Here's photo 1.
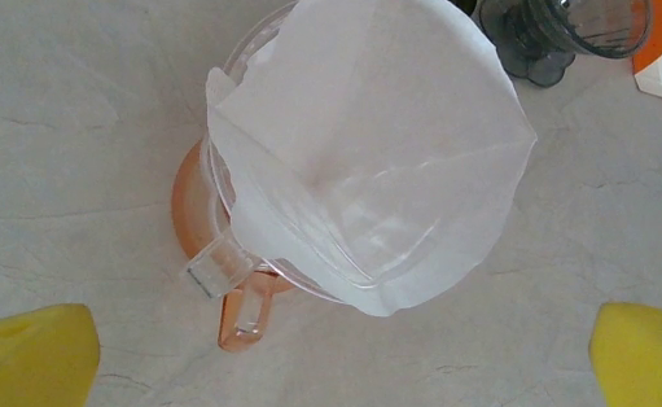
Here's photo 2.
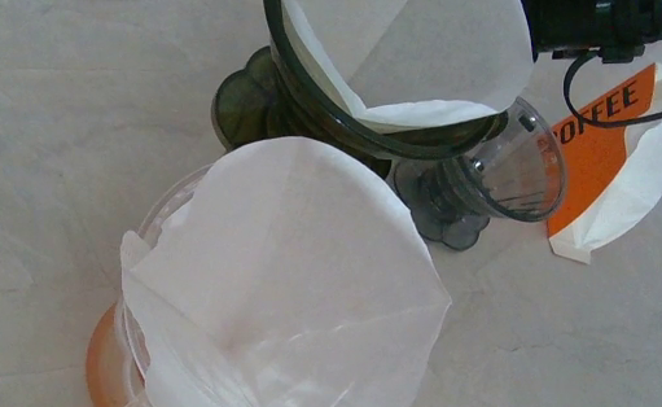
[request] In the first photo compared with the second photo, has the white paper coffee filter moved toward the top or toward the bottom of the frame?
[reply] Toward the top
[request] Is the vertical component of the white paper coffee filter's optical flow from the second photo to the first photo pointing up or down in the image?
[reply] Up
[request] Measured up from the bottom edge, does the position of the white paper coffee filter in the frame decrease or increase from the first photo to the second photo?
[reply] Decrease
